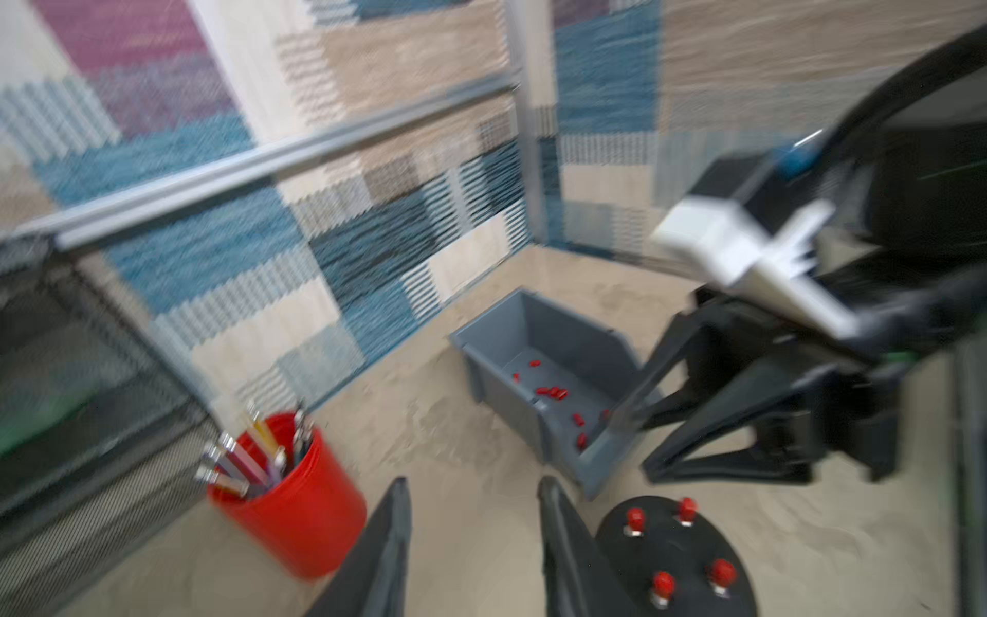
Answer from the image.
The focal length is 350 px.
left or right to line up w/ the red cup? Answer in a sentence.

The lateral correction needed for the red cup is to the left.

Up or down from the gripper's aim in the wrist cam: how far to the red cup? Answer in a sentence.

From the hand camera's perspective, the red cup is offset from the gripper centerline by 25.9cm down.

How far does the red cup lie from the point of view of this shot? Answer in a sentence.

The distance from the camera to the red cup is 35.3cm.

